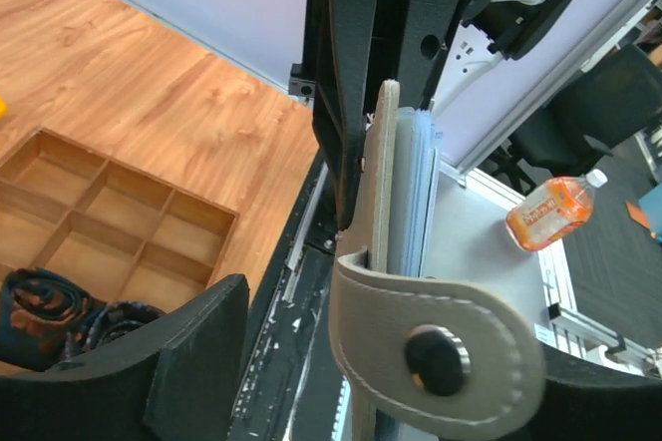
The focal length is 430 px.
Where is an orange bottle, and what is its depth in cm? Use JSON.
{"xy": [556, 209], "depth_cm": 81.7}
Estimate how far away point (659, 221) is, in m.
3.538
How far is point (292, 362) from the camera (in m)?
0.527
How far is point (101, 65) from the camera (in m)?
0.660
